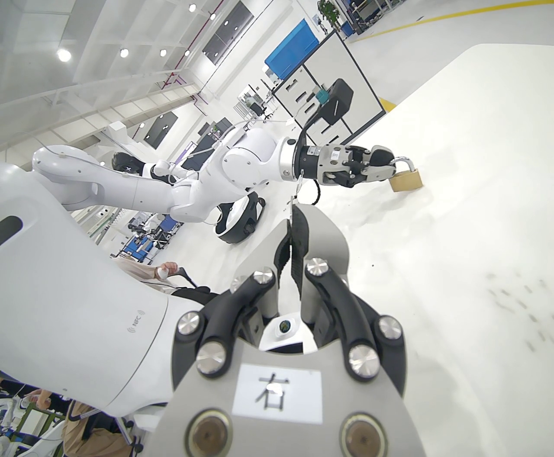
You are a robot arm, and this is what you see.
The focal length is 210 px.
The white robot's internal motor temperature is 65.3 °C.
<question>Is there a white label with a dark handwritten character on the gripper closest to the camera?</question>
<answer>Yes, there is.</answer>
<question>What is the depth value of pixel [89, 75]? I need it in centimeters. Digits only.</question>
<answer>345.4</answer>
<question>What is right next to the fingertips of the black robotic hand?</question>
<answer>A brass padlock</answer>
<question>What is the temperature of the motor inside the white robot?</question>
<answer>The motor inside the white robot is at 65.3 °C.</answer>
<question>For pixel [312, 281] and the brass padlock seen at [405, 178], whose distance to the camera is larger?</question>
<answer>brass padlock seen at [405, 178]</answer>
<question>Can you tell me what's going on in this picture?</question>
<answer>A wrist camera looks past a grey and black gripper at a white robot whose other arm has a black hand reaching to a small object on a white surface, in a large bright indoor space.</answer>
